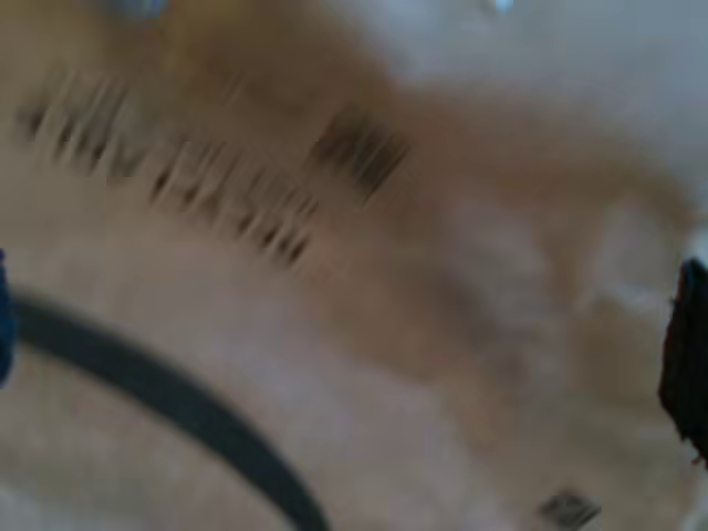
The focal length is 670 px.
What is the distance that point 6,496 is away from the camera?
27.8 centimetres

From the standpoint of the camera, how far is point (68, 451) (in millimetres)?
270
